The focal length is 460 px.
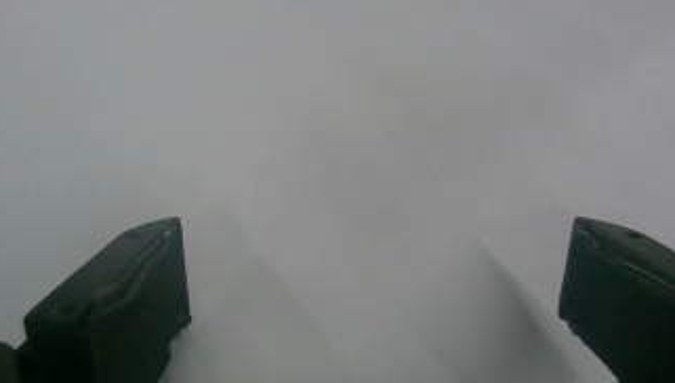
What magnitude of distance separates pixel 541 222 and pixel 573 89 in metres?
0.051

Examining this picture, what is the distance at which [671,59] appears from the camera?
15.8 centimetres

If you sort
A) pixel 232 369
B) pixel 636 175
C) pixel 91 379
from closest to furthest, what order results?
1. pixel 91 379
2. pixel 232 369
3. pixel 636 175

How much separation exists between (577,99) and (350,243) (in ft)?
0.291

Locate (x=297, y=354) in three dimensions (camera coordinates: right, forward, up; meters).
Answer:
(-0.009, 0.106, -0.038)

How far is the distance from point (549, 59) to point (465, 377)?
107 millimetres

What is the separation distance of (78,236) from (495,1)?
153mm

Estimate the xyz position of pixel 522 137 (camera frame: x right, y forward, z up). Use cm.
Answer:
(5.6, 13.9, 1.6)

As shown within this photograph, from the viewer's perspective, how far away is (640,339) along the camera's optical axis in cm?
7.1

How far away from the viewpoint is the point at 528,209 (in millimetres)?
128

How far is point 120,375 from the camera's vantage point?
0.215ft

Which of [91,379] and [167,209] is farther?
[167,209]

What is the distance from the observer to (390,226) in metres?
0.123

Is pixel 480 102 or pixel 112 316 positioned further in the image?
pixel 480 102

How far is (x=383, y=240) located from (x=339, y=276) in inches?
0.61

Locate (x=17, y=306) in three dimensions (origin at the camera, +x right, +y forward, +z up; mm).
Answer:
(-76, 106, -27)

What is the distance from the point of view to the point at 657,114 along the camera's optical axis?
0.481 ft

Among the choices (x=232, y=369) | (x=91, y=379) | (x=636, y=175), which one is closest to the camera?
(x=91, y=379)

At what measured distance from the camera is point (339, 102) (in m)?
0.140

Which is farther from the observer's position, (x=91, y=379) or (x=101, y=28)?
(x=101, y=28)

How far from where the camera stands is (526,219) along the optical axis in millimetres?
126

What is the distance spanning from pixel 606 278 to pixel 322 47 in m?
0.107

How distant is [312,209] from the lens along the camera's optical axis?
0.404 feet
